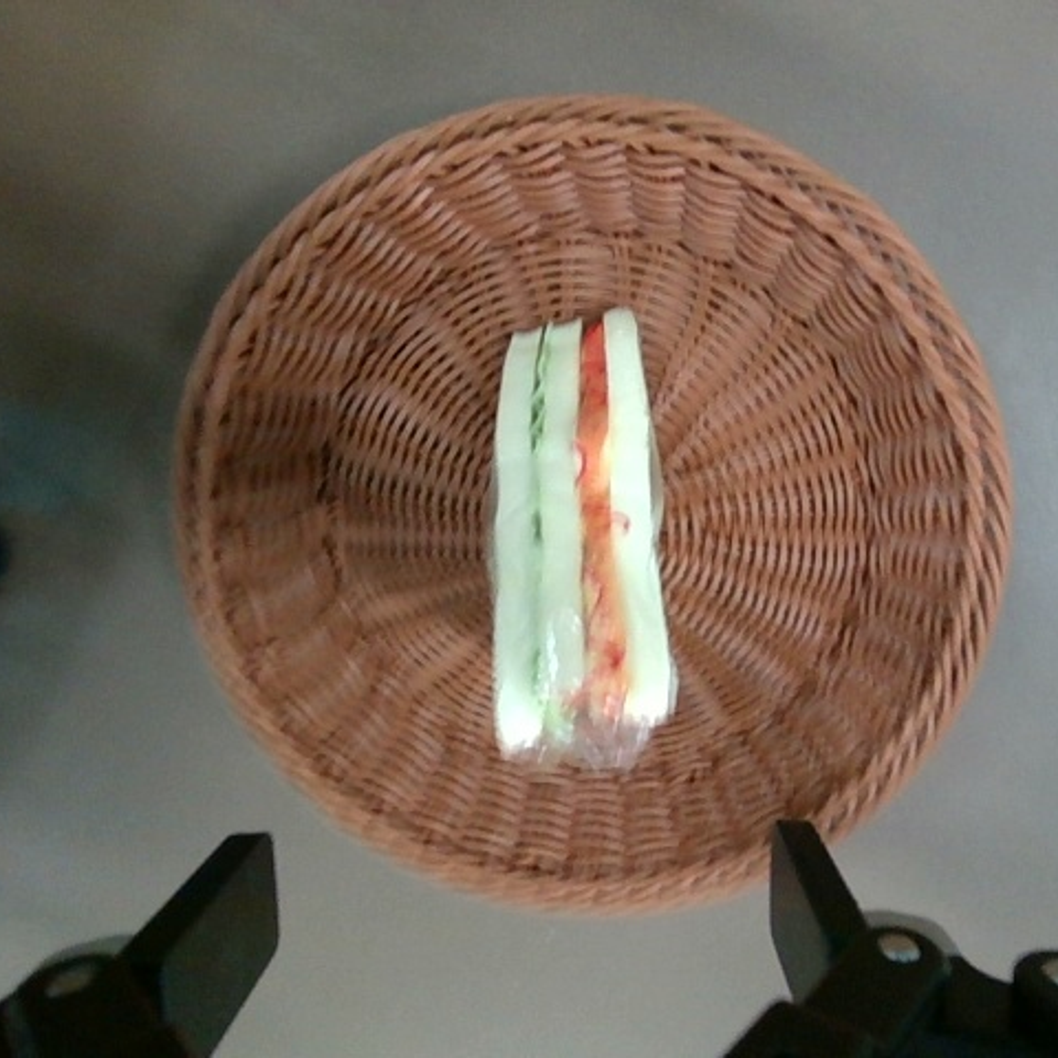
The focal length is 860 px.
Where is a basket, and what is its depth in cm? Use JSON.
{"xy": [821, 552], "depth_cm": 34.0}
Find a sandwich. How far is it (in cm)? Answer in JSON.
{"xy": [583, 538], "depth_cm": 25.5}
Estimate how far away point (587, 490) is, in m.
0.262
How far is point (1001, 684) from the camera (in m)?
0.367
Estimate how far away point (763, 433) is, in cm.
32.6
